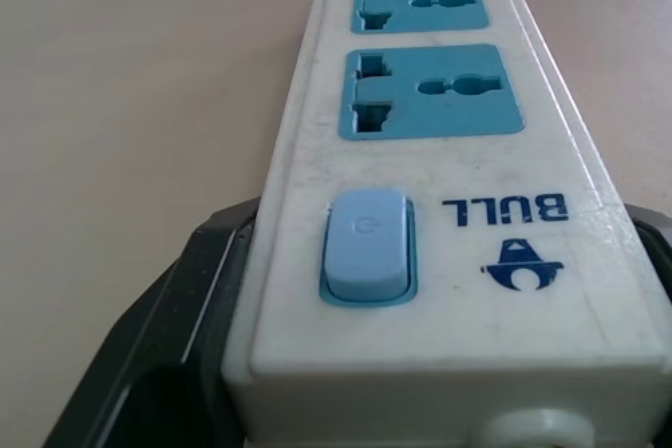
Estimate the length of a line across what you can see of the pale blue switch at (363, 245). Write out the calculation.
Physical span ≈ 1.1 cm
Edge pixels: (325, 245), (407, 245)
Apparent span = 407 − 325 = 82 px
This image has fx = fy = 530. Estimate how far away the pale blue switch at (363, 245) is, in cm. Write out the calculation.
Depth = focal length × physical span / apparent span = 530 × 1.1 / 82 = 7.1 cm
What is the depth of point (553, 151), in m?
0.087
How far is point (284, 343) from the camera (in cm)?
6.3
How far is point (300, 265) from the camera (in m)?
0.071
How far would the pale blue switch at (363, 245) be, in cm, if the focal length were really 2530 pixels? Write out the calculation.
Depth = focal length × physical span / apparent span = 2530 × 1.1 / 82 = 33.9 cm
